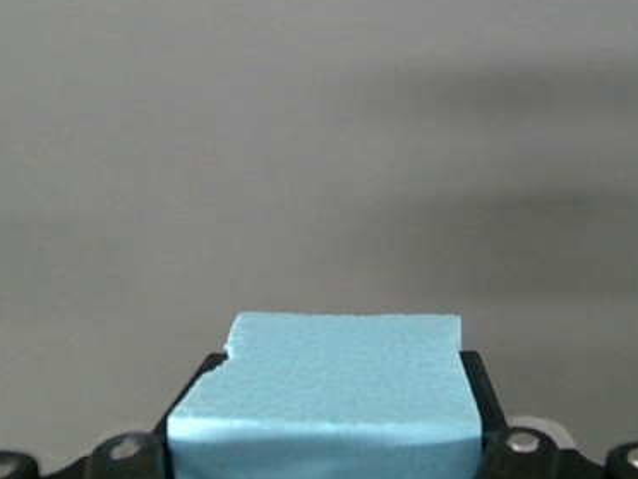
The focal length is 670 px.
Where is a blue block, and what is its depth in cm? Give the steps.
Location: (325, 447)
Opposite edges: (168, 439), (479, 439)
Span in the image = 479 - 168 = 311 px
Real span: about 5.6 cm
Depth = focal length * real span / span in the image = 670 * 5.6 / 311 = 12.1 cm
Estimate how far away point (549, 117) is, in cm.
39.9
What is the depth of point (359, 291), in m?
0.44
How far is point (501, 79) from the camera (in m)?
0.39
